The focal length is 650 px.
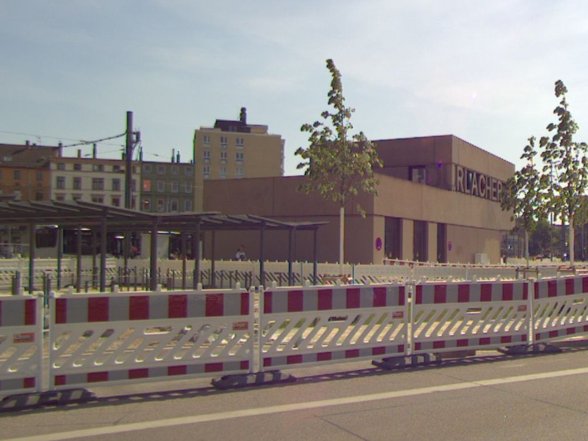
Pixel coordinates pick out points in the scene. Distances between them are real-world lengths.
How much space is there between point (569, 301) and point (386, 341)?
9362mm

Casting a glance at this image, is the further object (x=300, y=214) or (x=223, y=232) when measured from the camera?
(x=223, y=232)

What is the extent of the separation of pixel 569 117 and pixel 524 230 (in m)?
6.69

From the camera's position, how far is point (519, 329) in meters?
9.49

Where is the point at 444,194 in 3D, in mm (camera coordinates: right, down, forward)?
(8032, -1311, 34071)

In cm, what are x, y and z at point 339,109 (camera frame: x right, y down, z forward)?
(110, -251, 1548)

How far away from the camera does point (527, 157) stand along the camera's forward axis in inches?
889

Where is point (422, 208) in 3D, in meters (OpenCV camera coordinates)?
(6.24, -0.57, 31.37)

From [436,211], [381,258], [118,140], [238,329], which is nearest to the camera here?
[238,329]

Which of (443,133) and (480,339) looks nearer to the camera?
(480,339)

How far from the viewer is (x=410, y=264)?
23.6 meters

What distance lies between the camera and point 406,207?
29811 mm

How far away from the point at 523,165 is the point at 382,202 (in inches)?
281

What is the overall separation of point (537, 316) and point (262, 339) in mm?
6094

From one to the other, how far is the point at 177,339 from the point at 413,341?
4.58m

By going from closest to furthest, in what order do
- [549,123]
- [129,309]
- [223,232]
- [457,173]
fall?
[129,309], [549,123], [223,232], [457,173]

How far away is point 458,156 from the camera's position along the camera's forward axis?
35729mm

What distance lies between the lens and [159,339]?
38.2 ft

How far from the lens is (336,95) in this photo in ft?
50.9

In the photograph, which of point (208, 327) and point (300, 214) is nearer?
point (208, 327)

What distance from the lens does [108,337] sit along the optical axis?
1283 cm

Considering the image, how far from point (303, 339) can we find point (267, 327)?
7.26 feet

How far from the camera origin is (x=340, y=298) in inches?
327
